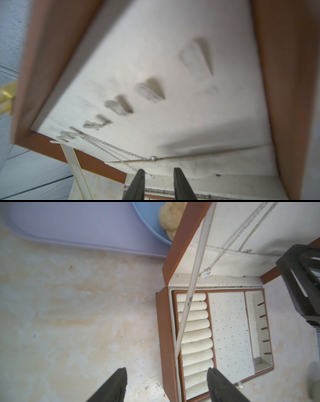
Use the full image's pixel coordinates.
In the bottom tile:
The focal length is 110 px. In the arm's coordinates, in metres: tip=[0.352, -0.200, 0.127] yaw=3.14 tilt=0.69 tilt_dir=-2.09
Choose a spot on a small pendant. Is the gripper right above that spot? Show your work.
Small pendant: at (206, 273)
Where the gripper would land: (139, 345)
Gap right in the picture: about 0.084 m
Gap up in the picture: about 0.107 m
Picture right, in the arm's axes = (cos(yaw), sin(yaw)) = (cos(3.14), sin(3.14)) = (-1.000, 0.002)
Picture up, in the arm's axes = (-sin(yaw), cos(yaw)) = (-0.002, -1.000)
Move = gap right * picture right + gap up * picture up = 0.084 * (-1.000, 0.002) + 0.107 * (-0.002, -1.000) = (-0.084, -0.107) m
Goal = tip + move = (0.352, -0.200) + (-0.084, -0.107) = (0.268, -0.307) m
Distance to move = sqrt((-0.084)^2 + (-0.107)^2) = 0.136 m
Lined up (within 0.02 m)? 0.136 >= 0.02, so no
